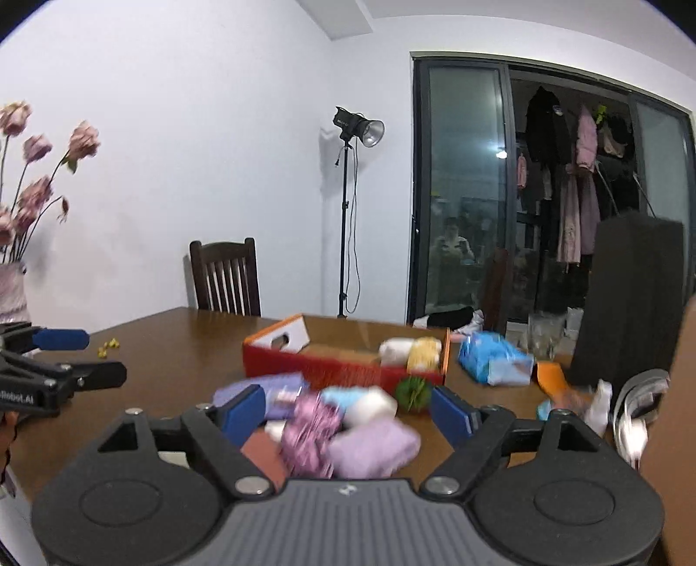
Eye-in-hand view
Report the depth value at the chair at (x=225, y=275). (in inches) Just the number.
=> 47.0
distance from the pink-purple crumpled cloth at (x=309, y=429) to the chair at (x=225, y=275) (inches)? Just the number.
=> 39.8
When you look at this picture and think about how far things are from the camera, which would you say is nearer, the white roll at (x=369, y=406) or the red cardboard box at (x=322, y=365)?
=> white roll
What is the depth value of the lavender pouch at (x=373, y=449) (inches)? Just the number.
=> 12.1
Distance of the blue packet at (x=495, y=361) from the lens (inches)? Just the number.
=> 20.1
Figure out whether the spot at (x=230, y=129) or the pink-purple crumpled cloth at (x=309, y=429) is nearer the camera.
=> pink-purple crumpled cloth at (x=309, y=429)
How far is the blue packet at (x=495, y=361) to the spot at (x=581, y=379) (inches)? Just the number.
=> 7.2
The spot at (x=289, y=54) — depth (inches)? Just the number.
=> 52.7
